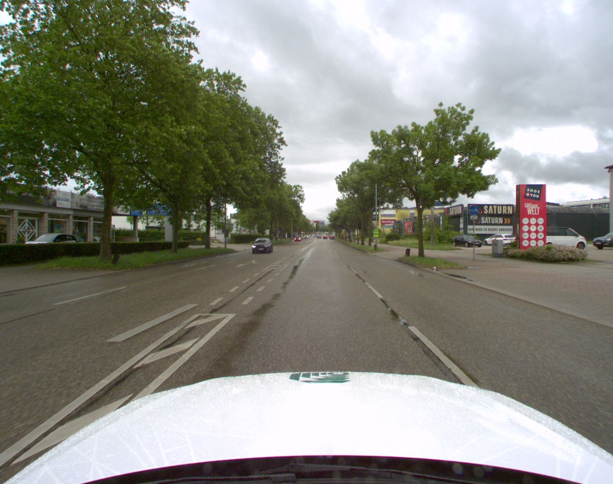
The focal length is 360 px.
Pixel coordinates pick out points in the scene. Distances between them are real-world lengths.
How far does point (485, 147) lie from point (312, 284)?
12.7 m

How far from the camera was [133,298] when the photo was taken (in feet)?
31.1

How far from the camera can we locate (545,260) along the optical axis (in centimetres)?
1822

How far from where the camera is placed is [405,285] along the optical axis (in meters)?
11.0

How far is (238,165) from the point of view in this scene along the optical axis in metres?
28.7

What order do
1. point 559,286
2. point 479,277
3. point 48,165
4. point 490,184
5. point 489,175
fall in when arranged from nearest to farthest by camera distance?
point 559,286 < point 479,277 < point 48,165 < point 489,175 < point 490,184

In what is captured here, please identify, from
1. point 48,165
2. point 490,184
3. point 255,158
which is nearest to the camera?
point 48,165

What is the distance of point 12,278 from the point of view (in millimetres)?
14322

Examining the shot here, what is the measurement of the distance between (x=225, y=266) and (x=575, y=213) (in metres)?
61.3

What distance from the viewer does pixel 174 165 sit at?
18234mm

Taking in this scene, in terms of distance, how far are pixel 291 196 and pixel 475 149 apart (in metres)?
55.3

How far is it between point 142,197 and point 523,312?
30927mm

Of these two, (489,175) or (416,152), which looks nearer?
(489,175)

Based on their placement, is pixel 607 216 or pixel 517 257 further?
pixel 607 216

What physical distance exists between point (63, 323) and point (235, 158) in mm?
23632

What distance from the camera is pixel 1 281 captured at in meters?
13.3

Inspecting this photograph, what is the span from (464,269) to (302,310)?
1063cm

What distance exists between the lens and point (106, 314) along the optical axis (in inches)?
294

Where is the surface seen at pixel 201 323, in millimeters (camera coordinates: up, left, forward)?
(-1410, 1847, 6498)

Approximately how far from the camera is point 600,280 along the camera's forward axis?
35.3ft

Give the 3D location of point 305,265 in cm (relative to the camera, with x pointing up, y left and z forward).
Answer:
(-117, 3, 1896)

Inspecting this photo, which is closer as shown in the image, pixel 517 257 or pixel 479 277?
pixel 479 277

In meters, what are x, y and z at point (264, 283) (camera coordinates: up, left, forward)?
(-1.30, 1.34, 11.84)
